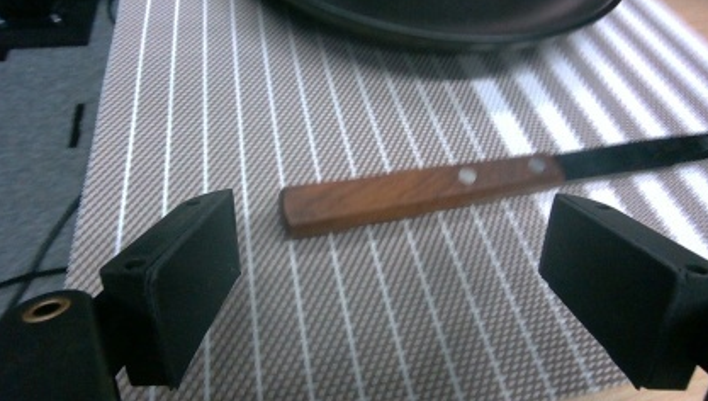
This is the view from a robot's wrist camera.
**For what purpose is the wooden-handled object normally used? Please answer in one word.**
Cutting

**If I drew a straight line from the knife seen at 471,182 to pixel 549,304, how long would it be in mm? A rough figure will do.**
roughly 47 mm

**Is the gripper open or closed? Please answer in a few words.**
The gripper is open.

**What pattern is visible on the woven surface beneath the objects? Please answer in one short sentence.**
The surface has pale stripes running across a grey woven texture.

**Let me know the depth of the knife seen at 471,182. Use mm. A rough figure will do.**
It's about 131 mm away.

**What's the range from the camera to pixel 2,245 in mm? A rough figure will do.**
Maybe 790 mm.

